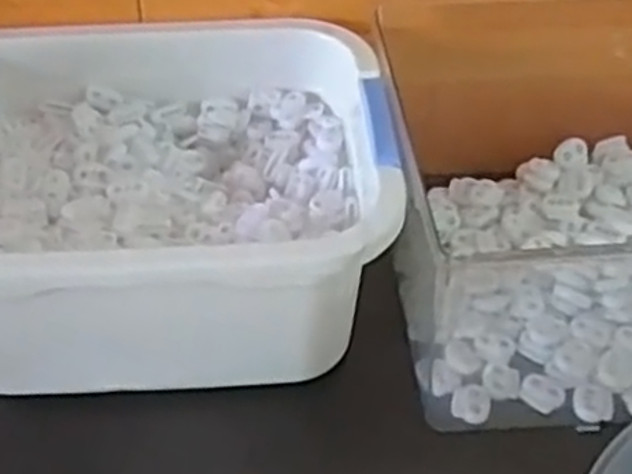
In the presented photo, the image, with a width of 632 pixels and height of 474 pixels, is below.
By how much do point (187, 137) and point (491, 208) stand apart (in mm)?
188

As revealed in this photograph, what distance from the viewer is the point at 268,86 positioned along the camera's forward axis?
1.759 ft

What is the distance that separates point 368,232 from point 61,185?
0.182 m

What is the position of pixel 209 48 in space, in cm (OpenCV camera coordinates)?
(-6.3, -11.1, 53.3)

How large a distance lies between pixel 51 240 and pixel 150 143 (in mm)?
103

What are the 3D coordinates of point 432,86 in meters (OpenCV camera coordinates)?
(0.074, -0.095, 0.582)

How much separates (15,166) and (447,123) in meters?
0.271

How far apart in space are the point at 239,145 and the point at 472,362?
0.186 m

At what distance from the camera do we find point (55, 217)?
0.455m

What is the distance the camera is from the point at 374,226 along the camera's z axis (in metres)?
0.399

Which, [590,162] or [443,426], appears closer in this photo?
[443,426]

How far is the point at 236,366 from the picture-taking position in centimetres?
47.9

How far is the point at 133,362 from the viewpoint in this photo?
1.564 ft

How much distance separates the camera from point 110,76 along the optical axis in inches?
20.90

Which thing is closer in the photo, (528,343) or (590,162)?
(528,343)

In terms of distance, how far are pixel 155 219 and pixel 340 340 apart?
117 mm

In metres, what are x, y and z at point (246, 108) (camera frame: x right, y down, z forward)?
(-0.042, -0.076, 0.539)

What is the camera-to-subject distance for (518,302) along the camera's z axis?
516 millimetres

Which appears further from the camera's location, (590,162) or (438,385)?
(590,162)

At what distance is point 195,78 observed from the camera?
538 millimetres

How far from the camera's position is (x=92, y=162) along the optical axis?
0.502 meters
